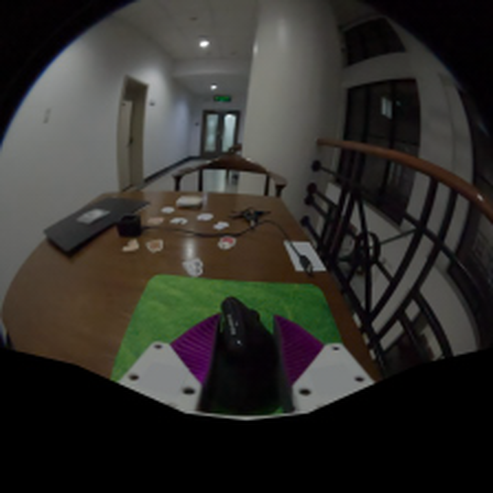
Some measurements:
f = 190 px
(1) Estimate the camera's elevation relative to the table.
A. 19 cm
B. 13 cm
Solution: A. 19 cm
